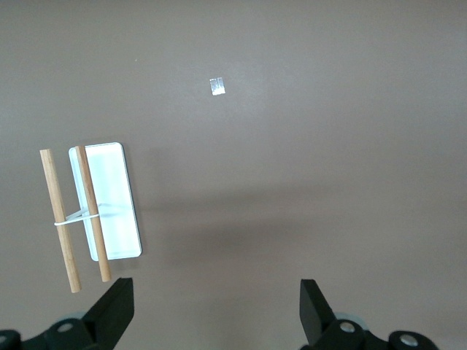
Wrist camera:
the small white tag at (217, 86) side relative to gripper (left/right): left
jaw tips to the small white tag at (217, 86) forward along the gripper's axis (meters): 0.392
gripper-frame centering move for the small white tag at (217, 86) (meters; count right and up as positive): [-0.025, 0.203]
